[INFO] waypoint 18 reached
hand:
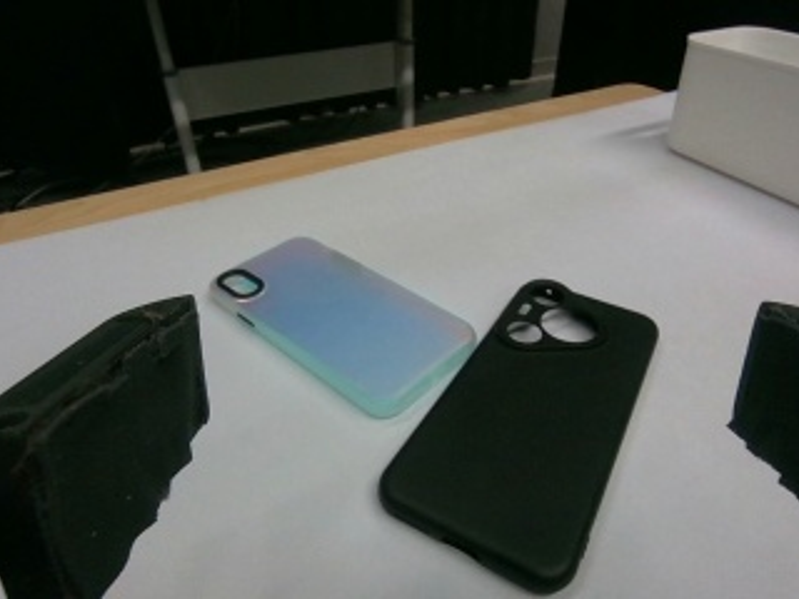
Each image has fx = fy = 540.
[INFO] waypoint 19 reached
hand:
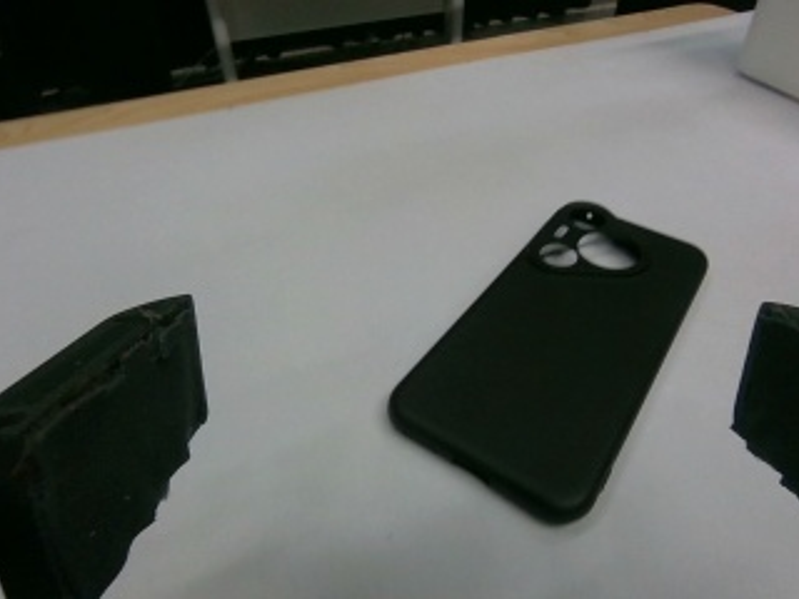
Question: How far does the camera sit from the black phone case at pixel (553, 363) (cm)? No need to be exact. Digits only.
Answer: 21

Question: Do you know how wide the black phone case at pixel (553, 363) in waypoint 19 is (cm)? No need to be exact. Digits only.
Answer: 7

